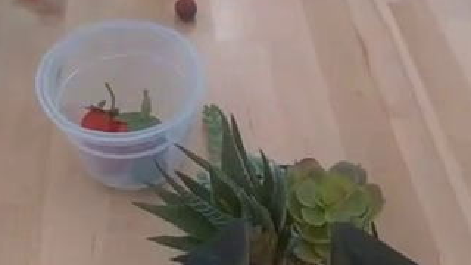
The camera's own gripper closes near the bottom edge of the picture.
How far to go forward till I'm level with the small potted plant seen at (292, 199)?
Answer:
15.6cm in the pointing direction.
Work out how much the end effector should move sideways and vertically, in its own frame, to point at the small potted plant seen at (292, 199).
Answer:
It's 1.7cm to the right and 5.2cm down in the gripper's frame.
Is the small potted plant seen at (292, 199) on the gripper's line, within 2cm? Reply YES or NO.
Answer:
NO
